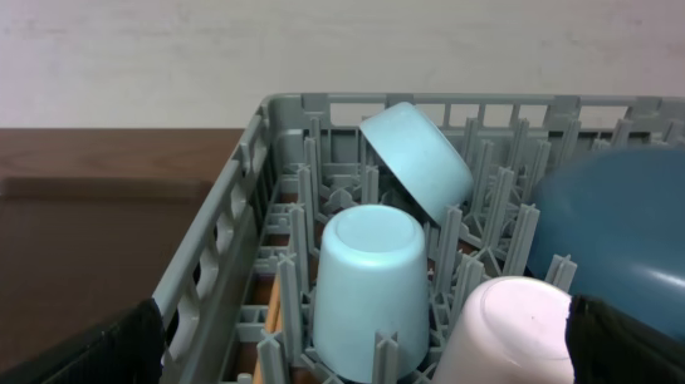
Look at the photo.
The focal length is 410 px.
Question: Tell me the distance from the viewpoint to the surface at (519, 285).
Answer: about 0.184 metres

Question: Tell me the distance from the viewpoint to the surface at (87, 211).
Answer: about 0.430 metres

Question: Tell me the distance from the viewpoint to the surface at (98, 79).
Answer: about 0.583 metres

